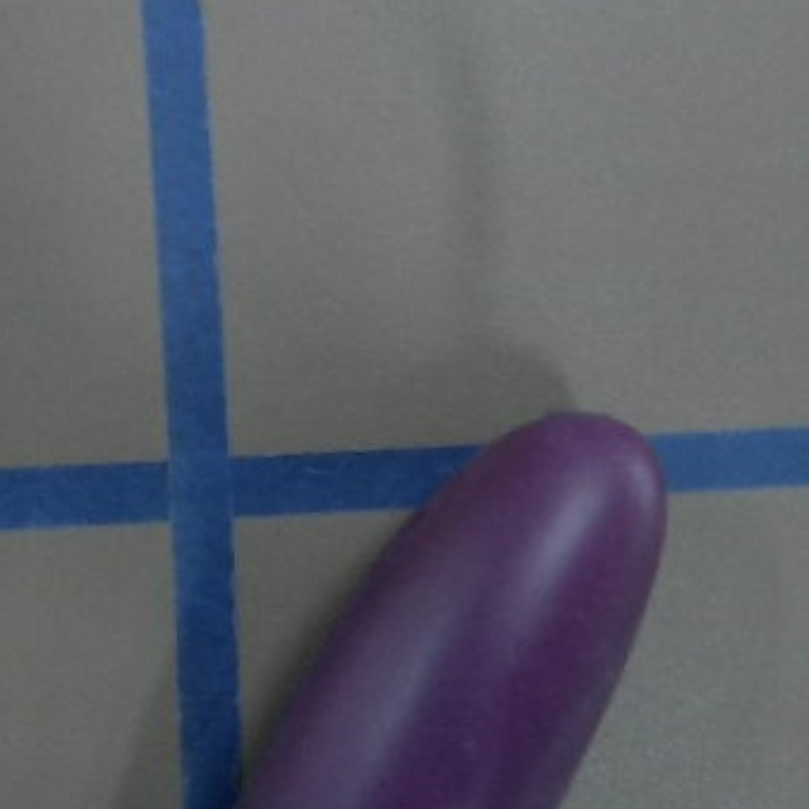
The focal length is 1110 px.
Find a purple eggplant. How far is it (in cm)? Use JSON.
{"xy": [477, 671], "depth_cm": 15.1}
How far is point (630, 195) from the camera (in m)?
0.187
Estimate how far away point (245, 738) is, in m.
0.181
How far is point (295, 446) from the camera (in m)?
0.183
